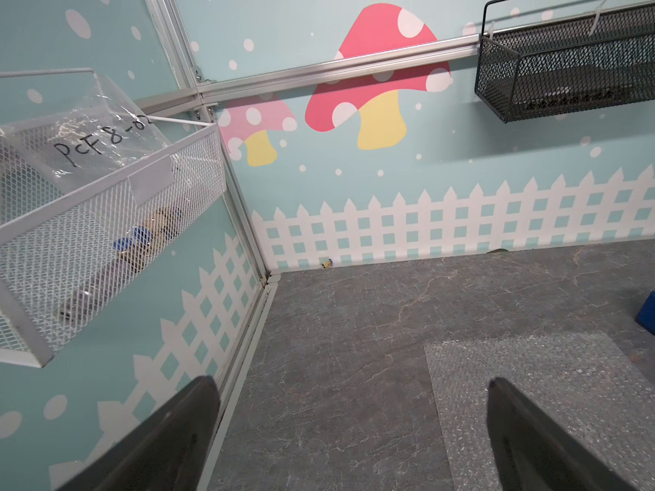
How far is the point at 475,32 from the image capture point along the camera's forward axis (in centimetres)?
45.6

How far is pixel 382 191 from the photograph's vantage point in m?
0.63

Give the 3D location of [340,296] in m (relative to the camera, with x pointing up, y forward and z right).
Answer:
(-0.107, 0.630, 0.034)

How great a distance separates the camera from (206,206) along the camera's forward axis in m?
0.34

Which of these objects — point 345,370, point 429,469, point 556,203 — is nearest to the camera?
point 429,469

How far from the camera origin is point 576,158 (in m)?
0.55

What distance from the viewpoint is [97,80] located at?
0.31 metres

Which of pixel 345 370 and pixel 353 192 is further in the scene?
pixel 353 192

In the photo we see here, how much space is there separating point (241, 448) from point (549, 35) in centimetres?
78.4

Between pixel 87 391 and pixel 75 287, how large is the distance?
22.3 centimetres

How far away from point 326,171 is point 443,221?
1.007 feet

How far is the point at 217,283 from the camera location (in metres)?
0.60

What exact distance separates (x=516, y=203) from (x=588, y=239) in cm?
22.8

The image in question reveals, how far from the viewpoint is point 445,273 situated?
0.62 metres

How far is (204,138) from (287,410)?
1.286 feet

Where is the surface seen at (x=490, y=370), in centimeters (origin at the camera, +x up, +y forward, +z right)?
(-18.9, 42.6, 26.4)

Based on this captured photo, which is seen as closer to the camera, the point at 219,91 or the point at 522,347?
the point at 522,347

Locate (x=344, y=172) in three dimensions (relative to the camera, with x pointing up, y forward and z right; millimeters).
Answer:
(155, 617, 42)

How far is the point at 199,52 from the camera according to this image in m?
0.52

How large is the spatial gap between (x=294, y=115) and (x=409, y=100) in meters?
0.23

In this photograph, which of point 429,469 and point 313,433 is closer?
point 429,469

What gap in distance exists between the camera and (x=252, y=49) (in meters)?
0.51

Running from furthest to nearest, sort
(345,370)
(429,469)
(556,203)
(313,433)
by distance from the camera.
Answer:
(556,203)
(345,370)
(313,433)
(429,469)
